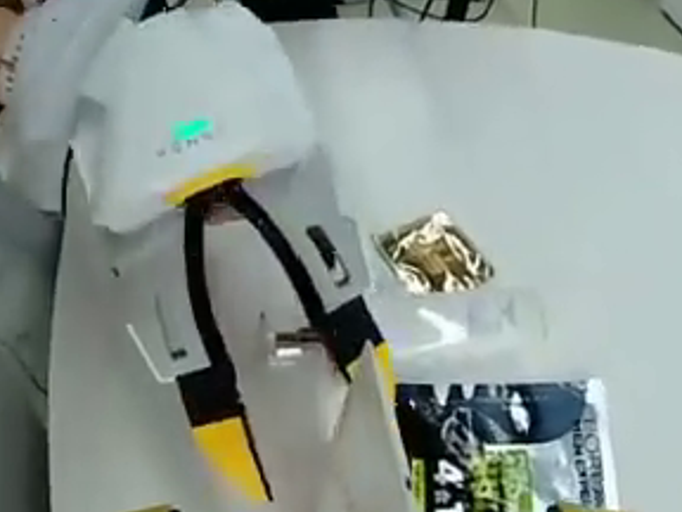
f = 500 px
Which is closest to the camera between the spot at 545,224 and the spot at 583,1? Answer in a sentence. Answer: From the camera's viewpoint, the closer of the spot at 545,224 and the spot at 583,1 is the spot at 545,224.
Which is closest to the camera between the spot at 318,397 and the spot at 181,122? Answer in a sentence. Answer: From the camera's viewpoint, the closer of the spot at 318,397 and the spot at 181,122 is the spot at 181,122.
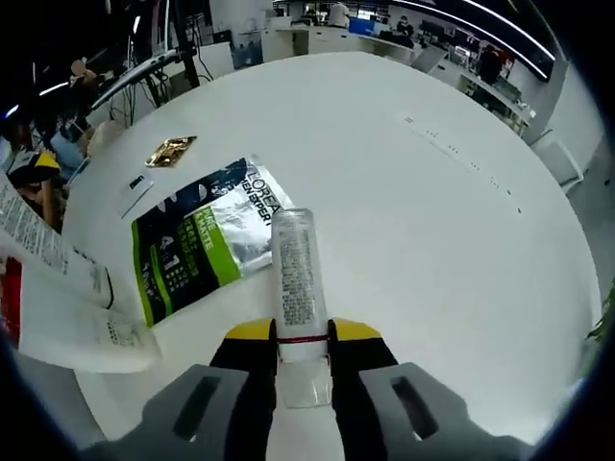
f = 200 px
Which is closest to the camera between the spot at 182,209 and the spot at 152,138? Answer in a sentence. Answer: From the camera's viewpoint, the closer of the spot at 182,209 and the spot at 152,138 is the spot at 182,209.
Which is closest to the camera between the spot at 235,213 and the spot at 327,336? Answer in a sentence. Answer: From the camera's viewpoint, the closer of the spot at 235,213 and the spot at 327,336 is the spot at 327,336.
